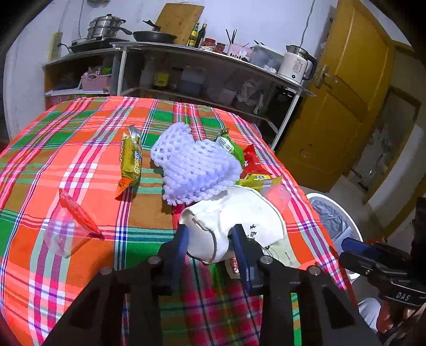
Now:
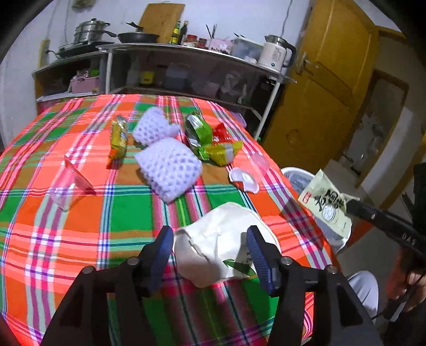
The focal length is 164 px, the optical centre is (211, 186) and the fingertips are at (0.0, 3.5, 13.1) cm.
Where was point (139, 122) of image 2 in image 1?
[160, 140]
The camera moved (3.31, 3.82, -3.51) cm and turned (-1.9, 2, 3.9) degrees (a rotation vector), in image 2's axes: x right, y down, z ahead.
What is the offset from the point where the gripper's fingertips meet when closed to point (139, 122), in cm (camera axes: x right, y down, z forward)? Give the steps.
In image 1: (160, 140)
Lens distortion: too large to triangulate
Estimated depth ~ 20.4 cm
Right of the camera ~ -10.1 cm
Down from the camera ~ -9.0 cm
Offset = (right, down, depth) - fingertips = (-10.1, -9.0, 20.4) - (0.0, 3.5, 13.1) = (-10.1, -12.5, 7.3) cm
If I closed now, would that point be between the fingertips? no
